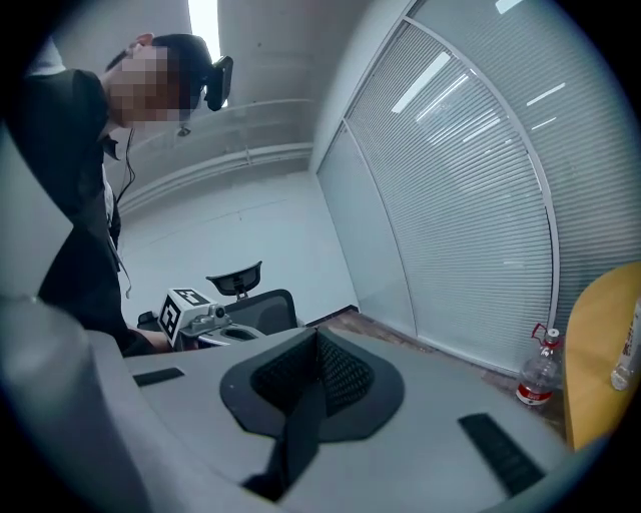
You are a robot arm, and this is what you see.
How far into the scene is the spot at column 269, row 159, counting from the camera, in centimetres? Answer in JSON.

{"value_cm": 218.5}

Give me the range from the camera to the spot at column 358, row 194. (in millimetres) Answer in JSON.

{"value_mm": 1612}

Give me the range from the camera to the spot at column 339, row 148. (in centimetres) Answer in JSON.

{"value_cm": 163.4}

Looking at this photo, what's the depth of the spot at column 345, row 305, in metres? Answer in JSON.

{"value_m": 2.542}

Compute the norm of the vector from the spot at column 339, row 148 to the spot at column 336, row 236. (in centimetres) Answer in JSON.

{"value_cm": 137.5}

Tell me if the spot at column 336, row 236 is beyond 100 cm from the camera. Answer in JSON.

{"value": true}

